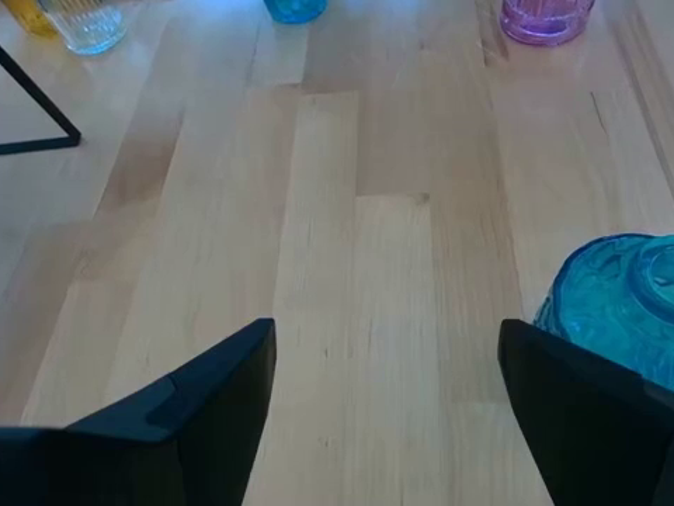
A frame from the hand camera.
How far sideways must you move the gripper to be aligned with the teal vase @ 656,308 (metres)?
It comes to 0.082 m to the right.

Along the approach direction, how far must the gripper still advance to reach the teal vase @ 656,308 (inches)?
That'd be 0.9 in.

